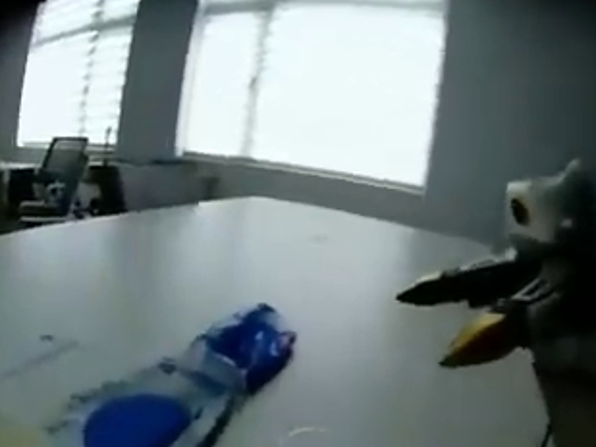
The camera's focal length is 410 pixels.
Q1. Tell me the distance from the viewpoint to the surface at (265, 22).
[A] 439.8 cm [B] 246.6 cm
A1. B

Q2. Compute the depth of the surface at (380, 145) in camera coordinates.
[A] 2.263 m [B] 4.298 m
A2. A

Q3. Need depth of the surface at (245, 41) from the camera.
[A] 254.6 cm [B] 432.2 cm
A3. A

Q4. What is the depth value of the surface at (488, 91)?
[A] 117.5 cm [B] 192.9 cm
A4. B

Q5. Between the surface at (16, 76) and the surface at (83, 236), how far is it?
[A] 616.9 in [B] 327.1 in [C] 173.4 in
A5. C

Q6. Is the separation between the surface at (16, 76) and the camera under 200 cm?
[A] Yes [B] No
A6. B

